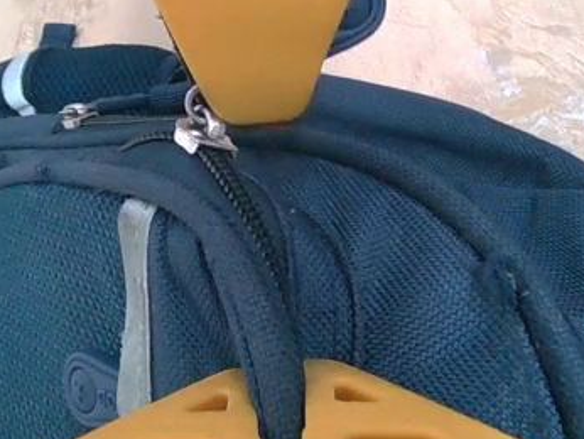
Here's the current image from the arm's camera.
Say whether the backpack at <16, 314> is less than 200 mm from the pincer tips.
yes

